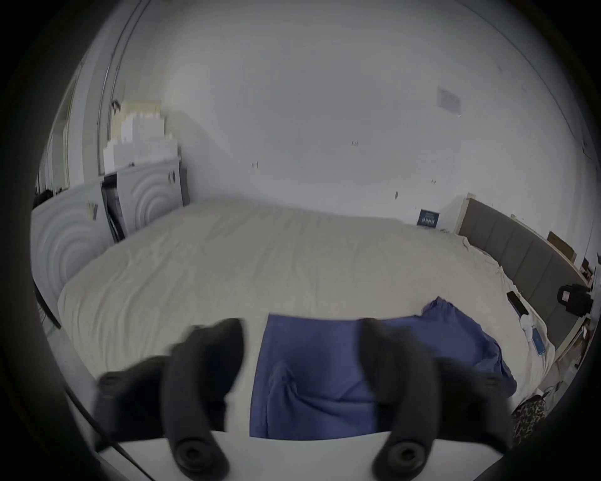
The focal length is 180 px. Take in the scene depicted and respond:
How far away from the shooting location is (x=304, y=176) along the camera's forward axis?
43.79 inches

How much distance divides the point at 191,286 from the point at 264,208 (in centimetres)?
73.6

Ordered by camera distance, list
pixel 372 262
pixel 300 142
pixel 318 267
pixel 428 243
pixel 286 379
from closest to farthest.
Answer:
pixel 286 379
pixel 318 267
pixel 372 262
pixel 428 243
pixel 300 142

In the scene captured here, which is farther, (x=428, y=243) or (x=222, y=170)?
(x=222, y=170)

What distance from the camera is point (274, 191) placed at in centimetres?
118.3

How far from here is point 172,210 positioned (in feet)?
3.508

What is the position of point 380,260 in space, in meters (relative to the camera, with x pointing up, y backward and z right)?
(-0.075, -0.637, 0.304)

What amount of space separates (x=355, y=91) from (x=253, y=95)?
664 mm

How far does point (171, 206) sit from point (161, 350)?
44.48 inches

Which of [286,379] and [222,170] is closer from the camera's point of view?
[286,379]

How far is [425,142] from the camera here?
87.1 cm

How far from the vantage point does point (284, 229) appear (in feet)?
2.686

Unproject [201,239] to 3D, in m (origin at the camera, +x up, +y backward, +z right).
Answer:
(0.006, -0.665, -0.414)

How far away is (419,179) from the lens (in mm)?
996

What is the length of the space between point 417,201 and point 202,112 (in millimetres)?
1705

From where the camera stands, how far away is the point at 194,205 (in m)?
1.054

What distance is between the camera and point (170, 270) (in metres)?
0.474

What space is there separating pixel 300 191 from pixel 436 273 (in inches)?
36.59

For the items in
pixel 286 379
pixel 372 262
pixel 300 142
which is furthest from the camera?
pixel 300 142

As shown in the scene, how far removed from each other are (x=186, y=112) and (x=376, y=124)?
1.400 m

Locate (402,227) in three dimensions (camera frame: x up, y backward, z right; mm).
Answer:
(86, -1000, 634)

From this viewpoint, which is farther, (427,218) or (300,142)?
(427,218)

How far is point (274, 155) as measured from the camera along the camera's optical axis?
107.6 centimetres
